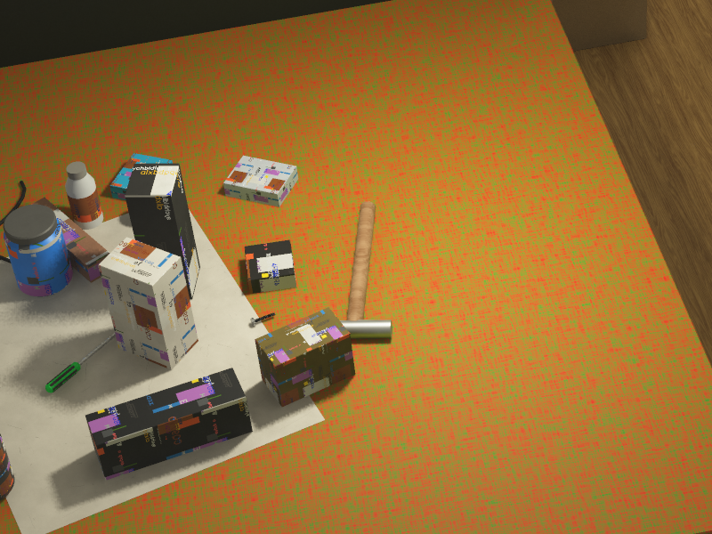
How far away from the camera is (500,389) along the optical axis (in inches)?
102.92

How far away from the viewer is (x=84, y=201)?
9.576 ft

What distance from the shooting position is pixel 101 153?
122.07 inches

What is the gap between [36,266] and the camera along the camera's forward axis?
2.80 m

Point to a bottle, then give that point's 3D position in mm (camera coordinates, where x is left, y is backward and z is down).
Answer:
(83, 197), at (427, -2913, -109)

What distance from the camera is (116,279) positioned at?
2.63m

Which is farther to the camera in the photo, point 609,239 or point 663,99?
point 663,99

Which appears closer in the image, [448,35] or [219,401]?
[219,401]

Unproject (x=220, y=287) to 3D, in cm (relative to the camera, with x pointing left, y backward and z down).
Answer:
(20.6, -282.7, 3.0)

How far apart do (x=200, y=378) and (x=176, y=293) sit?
14.1 cm

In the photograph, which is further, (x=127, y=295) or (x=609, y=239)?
(x=609, y=239)

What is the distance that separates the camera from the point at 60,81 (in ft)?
10.71

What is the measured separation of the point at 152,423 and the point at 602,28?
2.52 meters

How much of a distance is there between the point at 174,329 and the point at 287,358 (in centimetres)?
19.5

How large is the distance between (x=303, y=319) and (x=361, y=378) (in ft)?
0.39

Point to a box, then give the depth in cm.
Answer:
[149,303], 262.3 cm

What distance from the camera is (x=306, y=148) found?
3059 millimetres

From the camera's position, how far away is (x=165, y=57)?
328.9 cm

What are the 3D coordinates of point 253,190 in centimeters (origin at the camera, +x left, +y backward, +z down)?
(16.3, -295.1, -12.2)
